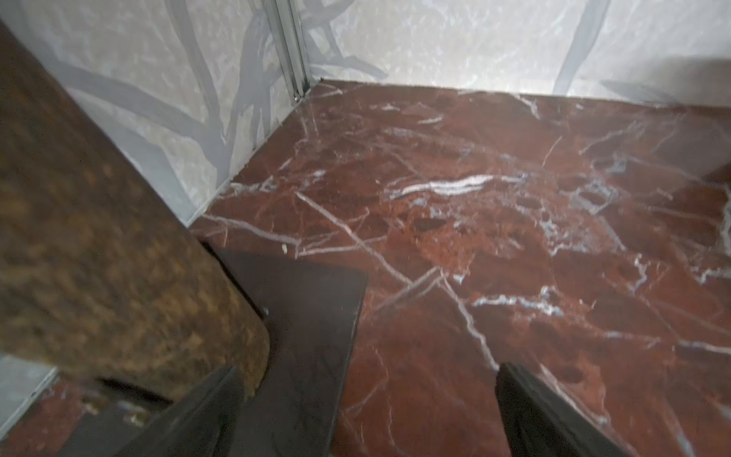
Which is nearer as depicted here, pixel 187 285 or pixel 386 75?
pixel 187 285

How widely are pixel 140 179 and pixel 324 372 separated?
129 millimetres

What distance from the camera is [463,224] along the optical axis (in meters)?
0.221

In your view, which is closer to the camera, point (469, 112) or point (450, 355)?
point (450, 355)

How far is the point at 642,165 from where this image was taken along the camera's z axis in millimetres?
246

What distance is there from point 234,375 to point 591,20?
46.3cm

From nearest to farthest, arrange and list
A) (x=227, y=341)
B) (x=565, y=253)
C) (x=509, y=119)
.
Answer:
(x=227, y=341) → (x=565, y=253) → (x=509, y=119)

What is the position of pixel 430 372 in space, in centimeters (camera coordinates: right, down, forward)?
(3.8, 7.9, 15.7)

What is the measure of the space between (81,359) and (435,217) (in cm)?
21.1

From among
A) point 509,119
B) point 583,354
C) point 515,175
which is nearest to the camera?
point 583,354

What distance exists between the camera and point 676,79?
0.314 meters

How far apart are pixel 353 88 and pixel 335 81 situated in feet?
0.129

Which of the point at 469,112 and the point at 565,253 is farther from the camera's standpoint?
the point at 469,112

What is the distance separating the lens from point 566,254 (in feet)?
0.643

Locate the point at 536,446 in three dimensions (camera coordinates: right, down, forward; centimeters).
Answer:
(5.0, 6.0, 7.8)

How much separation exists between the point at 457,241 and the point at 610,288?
10.2 centimetres

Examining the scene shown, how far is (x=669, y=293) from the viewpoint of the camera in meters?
0.172

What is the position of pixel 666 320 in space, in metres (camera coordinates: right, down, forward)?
(0.186, 0.053, 0.162)

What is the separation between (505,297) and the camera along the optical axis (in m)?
0.180

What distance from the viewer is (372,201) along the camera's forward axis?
0.807 feet

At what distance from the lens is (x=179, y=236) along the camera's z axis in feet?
0.315

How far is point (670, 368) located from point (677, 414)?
2.3cm

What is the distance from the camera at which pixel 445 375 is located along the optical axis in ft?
0.508
